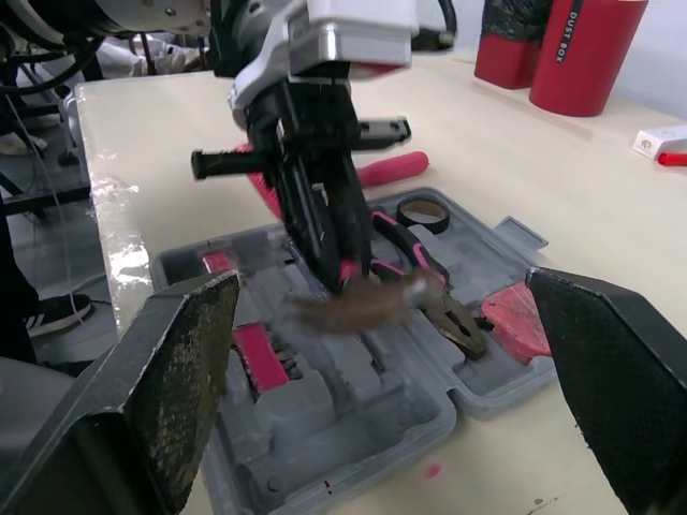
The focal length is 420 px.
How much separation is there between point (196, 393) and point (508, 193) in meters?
0.393

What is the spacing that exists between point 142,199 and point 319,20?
0.295 m

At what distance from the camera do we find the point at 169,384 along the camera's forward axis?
6.5 centimetres

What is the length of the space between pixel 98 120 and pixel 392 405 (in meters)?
0.517

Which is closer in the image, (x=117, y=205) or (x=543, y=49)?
(x=117, y=205)

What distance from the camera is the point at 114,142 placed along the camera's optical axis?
481 millimetres

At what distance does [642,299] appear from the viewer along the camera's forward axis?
0.071m

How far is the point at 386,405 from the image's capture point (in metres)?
0.216

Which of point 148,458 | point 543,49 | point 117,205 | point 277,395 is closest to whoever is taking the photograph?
point 148,458

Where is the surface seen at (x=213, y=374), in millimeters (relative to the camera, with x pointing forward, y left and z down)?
(83, 26, 23)

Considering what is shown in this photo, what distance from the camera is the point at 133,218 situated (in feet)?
1.181

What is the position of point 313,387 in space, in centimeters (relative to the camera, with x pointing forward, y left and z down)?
(21.9, 1.6, 6.9)

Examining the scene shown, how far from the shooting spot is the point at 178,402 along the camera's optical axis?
67 mm

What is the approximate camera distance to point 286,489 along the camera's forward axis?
0.182 meters

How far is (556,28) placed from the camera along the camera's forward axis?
0.533 m

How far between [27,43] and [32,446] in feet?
1.067

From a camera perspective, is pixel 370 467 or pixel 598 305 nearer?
pixel 598 305

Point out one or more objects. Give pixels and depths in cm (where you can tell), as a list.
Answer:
- black tape roll [421,210]: 35.2 cm
- pink-handled pliers [430,290]
- round pink tape measure [516,317]: 25.7 cm
